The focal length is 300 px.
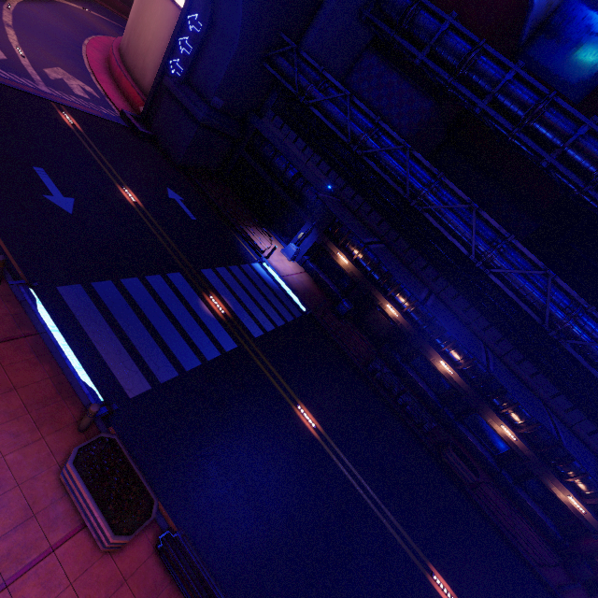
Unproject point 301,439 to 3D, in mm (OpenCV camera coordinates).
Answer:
(93, 5614, 11938)

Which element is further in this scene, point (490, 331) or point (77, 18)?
point (77, 18)

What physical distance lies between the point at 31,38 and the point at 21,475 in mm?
29469

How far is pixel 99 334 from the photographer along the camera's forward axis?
379 inches

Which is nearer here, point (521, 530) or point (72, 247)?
point (72, 247)

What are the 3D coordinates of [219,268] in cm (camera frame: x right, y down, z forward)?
(-438, -167, 1641)

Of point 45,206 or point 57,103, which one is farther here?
point 57,103

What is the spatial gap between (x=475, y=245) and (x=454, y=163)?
14448 millimetres

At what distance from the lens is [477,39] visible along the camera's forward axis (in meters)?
17.4

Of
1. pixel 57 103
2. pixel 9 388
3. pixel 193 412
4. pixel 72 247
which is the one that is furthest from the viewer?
pixel 57 103

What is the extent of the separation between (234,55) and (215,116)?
373cm

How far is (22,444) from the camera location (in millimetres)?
6645

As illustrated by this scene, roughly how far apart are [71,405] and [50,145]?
45.1 feet

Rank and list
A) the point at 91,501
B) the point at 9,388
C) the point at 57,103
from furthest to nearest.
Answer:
the point at 57,103 → the point at 9,388 → the point at 91,501

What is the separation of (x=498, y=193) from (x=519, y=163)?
288cm

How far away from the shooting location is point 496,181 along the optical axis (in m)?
25.5

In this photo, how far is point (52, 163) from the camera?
13703 mm

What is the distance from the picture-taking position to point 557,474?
18.3 meters

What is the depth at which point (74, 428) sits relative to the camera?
7414 millimetres

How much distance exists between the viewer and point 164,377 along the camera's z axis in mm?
10070

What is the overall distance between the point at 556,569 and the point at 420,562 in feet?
40.5

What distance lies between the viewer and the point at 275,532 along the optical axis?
29.3ft

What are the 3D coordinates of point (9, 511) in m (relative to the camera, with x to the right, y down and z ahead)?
(-5.69, 4.18, 5.88)
